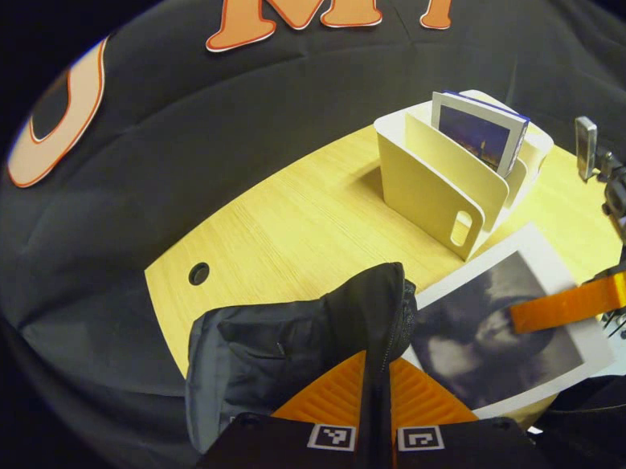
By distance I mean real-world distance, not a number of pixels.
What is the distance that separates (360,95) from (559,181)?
602 mm

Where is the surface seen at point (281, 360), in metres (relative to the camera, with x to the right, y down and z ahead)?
(-0.053, 0.197, 0.320)

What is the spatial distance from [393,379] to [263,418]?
65 millimetres

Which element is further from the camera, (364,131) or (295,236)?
(364,131)

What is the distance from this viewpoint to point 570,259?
0.315m

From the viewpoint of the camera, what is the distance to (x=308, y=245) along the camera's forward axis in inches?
19.37

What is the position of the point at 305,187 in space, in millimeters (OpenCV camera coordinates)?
(-20, -126, 603)

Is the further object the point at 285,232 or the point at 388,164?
the point at 285,232

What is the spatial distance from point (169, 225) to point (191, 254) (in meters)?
0.098

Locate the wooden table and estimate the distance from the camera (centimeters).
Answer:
(296,218), 54.5 centimeters

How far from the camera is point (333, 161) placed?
648 millimetres

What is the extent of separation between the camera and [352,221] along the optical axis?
504 mm

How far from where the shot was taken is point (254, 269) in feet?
1.610

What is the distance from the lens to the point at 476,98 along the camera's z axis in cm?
39.8

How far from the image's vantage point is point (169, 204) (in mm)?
518

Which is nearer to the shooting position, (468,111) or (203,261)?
(468,111)

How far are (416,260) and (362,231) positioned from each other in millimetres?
122

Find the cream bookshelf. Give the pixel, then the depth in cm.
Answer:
(440, 178), 31.5 cm

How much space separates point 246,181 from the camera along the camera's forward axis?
618mm

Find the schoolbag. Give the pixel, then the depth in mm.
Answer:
(279, 347), 335 mm
